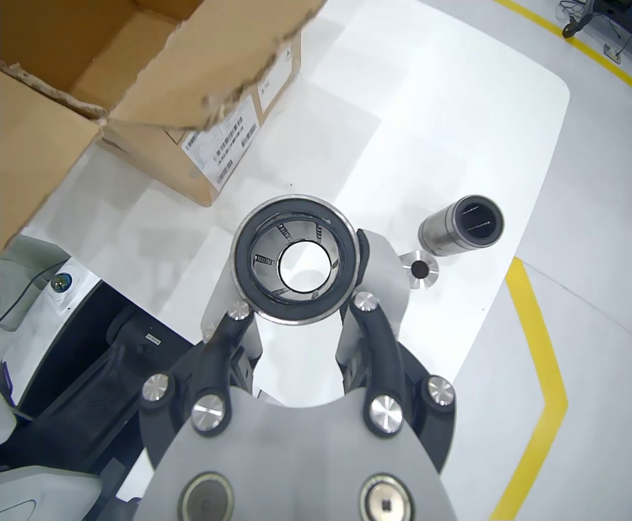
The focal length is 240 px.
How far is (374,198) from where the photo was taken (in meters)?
0.289

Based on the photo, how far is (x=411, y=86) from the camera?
12.27 inches

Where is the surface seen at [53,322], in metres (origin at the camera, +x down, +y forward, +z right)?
(0.161, 0.480, -0.553)

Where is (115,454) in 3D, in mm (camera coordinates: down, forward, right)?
(465, 484, -430)

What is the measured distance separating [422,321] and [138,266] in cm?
34.2

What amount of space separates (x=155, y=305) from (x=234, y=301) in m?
0.237

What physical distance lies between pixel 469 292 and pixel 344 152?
22.9cm

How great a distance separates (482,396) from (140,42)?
4.122ft

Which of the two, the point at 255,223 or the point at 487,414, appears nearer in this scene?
the point at 255,223

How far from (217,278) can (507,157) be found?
401 mm

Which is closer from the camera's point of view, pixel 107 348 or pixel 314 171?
pixel 314 171

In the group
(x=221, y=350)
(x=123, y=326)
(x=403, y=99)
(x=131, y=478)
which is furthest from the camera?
(x=123, y=326)

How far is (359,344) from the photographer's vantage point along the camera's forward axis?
81mm

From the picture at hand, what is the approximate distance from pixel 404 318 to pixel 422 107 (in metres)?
0.277

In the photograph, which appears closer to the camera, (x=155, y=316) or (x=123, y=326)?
(x=155, y=316)

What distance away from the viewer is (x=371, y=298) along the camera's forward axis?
0.277 ft

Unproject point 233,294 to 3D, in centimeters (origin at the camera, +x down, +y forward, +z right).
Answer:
(1.8, 9.6, -3.0)

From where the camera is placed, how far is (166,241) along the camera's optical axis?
0.286m

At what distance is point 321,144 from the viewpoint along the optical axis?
30.3 centimetres

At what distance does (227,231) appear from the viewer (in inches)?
11.29

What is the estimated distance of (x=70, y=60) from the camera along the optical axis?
0.299m

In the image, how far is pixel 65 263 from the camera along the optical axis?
0.525 meters

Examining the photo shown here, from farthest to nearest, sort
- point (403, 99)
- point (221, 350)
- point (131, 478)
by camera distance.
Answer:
point (131, 478) > point (403, 99) > point (221, 350)
